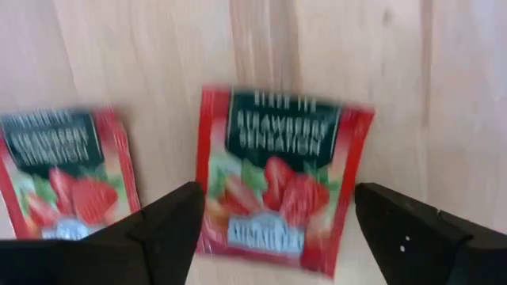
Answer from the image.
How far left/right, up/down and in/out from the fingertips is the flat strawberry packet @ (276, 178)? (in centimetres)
It needs 0.3 cm left, 1.0 cm up and 1.2 cm back.
